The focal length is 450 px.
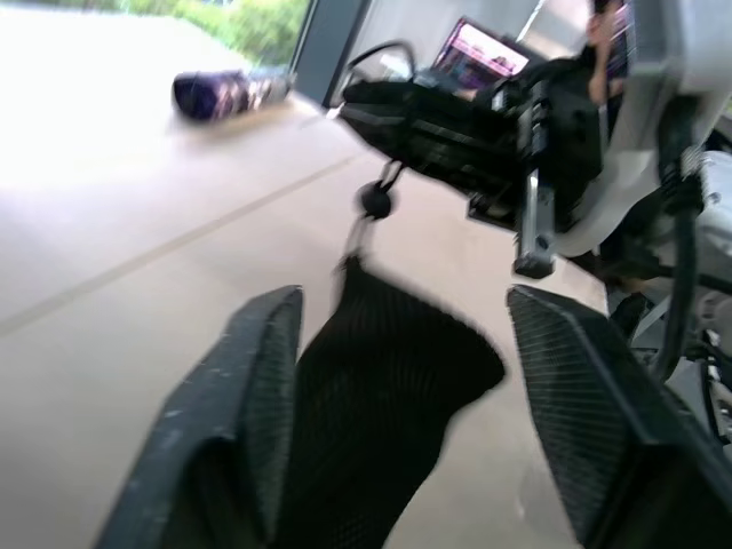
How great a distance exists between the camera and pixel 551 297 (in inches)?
3.53

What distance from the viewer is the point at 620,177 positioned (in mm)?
154

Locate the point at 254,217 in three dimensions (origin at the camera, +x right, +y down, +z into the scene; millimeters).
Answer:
(-99, -52, 402)

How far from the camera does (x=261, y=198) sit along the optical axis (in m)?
0.43

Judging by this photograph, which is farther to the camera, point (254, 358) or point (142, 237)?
point (142, 237)

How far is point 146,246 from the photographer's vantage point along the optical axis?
323 millimetres

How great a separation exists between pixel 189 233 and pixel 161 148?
13.3 centimetres

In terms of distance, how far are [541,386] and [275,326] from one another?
5.2 centimetres

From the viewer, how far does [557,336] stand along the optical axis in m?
0.08

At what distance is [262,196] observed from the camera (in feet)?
1.43

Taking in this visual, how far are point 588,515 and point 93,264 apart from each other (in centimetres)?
31.1

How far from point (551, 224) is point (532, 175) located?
0.071 ft

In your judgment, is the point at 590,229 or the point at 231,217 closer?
the point at 590,229

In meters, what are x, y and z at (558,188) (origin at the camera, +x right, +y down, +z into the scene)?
(0.072, -0.033, 0.168)

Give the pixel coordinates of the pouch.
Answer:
(388, 388)

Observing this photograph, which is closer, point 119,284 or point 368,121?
point 368,121

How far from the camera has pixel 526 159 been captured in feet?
0.55

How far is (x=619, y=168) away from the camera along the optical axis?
0.504 feet
